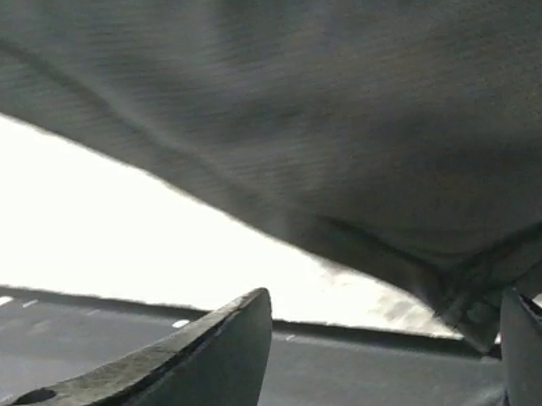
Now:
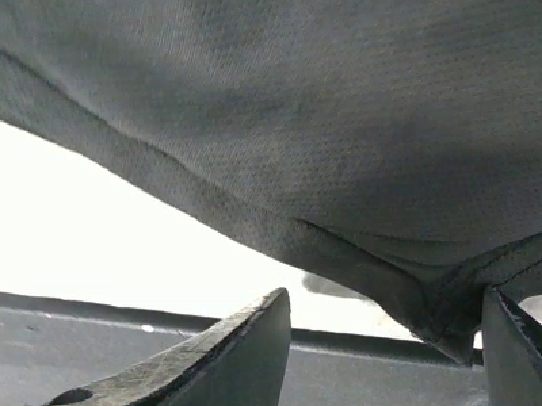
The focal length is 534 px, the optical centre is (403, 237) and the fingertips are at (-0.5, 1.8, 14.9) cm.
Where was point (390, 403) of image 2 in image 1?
[406, 396]
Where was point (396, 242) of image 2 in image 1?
[412, 235]
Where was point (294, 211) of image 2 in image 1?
[316, 208]
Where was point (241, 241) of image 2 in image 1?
[272, 238]
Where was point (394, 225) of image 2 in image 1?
[409, 218]
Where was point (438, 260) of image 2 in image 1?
[453, 251]
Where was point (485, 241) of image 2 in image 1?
[497, 230]
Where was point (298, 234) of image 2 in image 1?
[322, 230]
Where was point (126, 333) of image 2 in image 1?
[159, 329]
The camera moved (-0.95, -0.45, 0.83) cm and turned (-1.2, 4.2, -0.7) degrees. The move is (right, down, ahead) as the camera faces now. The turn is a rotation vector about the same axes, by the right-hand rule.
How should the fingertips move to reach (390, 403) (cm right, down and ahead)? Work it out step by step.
Match in image 1: (406, 396)
Lens distortion: small
Without the rotation = (406, 396) rotated by (1.2, -4.2, 0.7) degrees = (365, 384)
Parallax in x = 365 - 390 = -25 px
Pixels from centre = 365 - 403 = -38 px
Depth = (focal length · move right - pixels from centre · move ahead) / parallax = (534 · (-0.95) - (-38) · 0.83) / (-25) = (-507.3 - (-31.54)) / (-25) = -475.76 / (-25) = 19.0 cm
Right of the camera = (x - centre x) · depth / focal length = (390 - 403) · 19.0 / 534 = -0.5 cm
Down from the camera = (y - centre y) · depth / focal length = (403 - 237) · 19.0 / 534 = 5.9 cm
From the fingertips = (right, down, depth) - fingertips = (-0.5, 5.9, 19.0) - (-0.5, 1.8, 14.9) = (0.0, 4.1, 4.1) cm
If I closed now, would that point be between the fingertips? no
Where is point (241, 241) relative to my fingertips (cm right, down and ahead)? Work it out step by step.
Match in image 1: (272, 238)
Lens distortion: small
Without the rotation = (272, 238) rotated by (1.2, -4.2, 0.7) degrees = (230, 225)
Parallax in y = 225 - 241 = -16 px
Pixels from centre = 225 - 237 = -12 px
Depth = (focal length · move down - pixels from centre · move ahead) / parallax = (534 · (-0.45) - (-12) · 0.83) / (-16) = (-240.3 - (-9.96)) / (-16) = -230.34 / (-16) = 14.4 cm
Right of the camera = (x - centre x) · depth / focal length = (241 - 403) · 14.4 / 534 = -4.4 cm
Down from the camera = (y - centre y) · depth / focal length = (241 - 237) · 14.4 / 534 = 0.1 cm
From the fingertips = (right, down, depth) - fingertips = (-4.4, 0.1, 14.4) - (-0.5, 1.8, 14.9) = (-3.9, -1.7, -0.5) cm
If I closed now, would that point be between the fingertips? maybe
